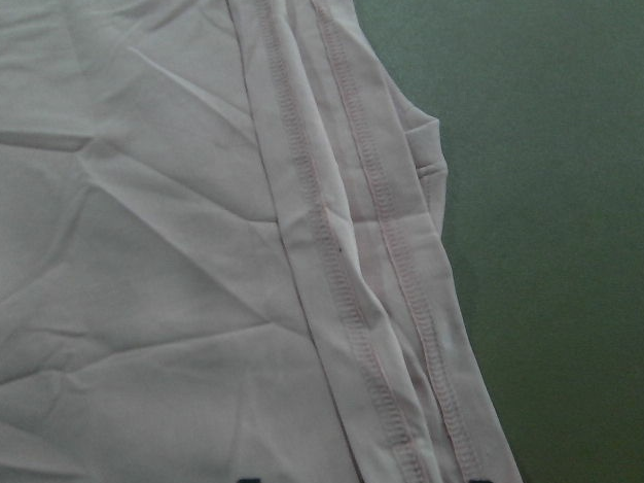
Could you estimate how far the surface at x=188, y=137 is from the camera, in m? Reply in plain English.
The surface at x=188, y=137 has a depth from the camera of 0.200 m.
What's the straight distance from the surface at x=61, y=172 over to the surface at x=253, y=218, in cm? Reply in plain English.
In the real scene, the surface at x=61, y=172 and the surface at x=253, y=218 are separated by 8.2 cm, point to point.
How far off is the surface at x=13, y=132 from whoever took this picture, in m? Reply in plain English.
The camera sees the surface at x=13, y=132 at a depth of 0.199 m.
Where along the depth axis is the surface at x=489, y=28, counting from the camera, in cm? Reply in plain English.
The depth of the surface at x=489, y=28 is 22.2 cm.
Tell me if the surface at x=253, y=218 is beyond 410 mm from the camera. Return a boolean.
False
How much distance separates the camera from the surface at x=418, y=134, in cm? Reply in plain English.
From the lens, the surface at x=418, y=134 is about 20.3 cm away.
